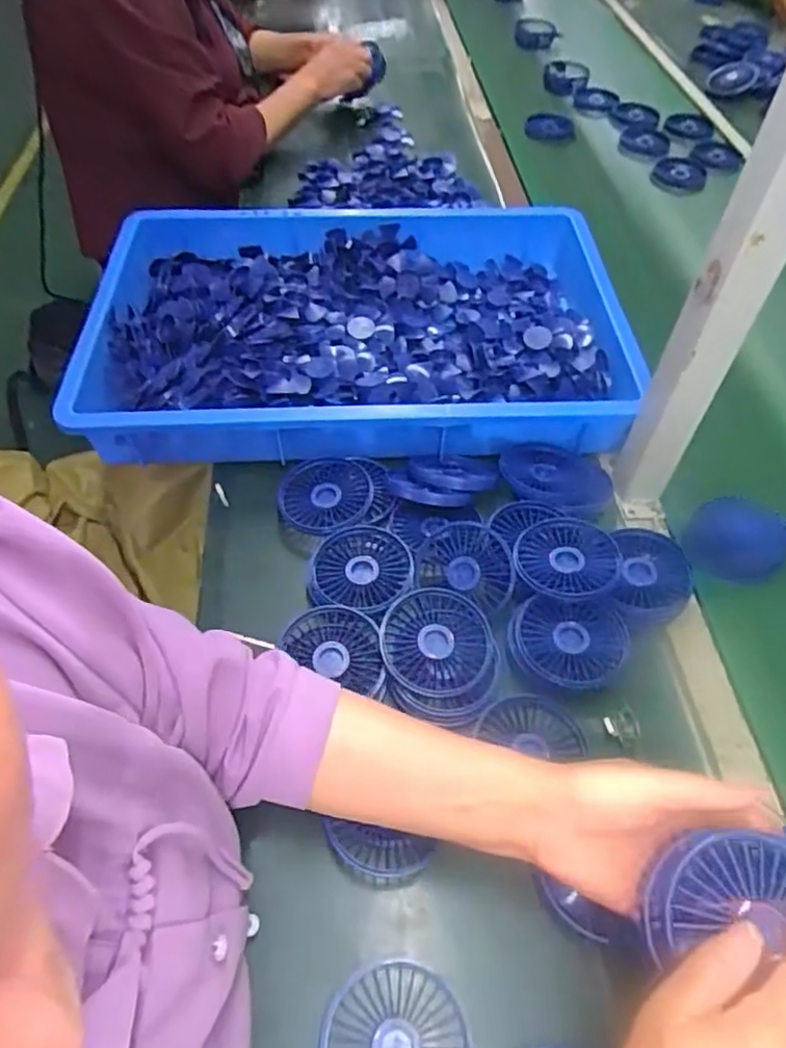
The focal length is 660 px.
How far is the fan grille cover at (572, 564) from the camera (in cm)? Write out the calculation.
Edges: (512, 559), (620, 559)
True size ≈ 9.4 cm
Size in pixels = 620 - 512 = 108 px
Depth = focal length × true size / size in pixels = 660 × 9.4 / 108 = 57.4 cm
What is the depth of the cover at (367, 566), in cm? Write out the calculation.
Edges: (310, 571), (414, 571)
True size ≈ 9.3 cm
Size in pixels = 414 - 310 = 104 px
Depth = focal length × true size / size in pixels = 660 × 9.3 / 104 = 59.0 cm
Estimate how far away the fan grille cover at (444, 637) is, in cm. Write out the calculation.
Edges: (380, 643), (494, 643)
True size ≈ 9.5 cm
Size in pixels = 494 - 380 = 114 px
Depth = focal length × true size / size in pixels = 660 × 9.5 / 114 = 55.0 cm
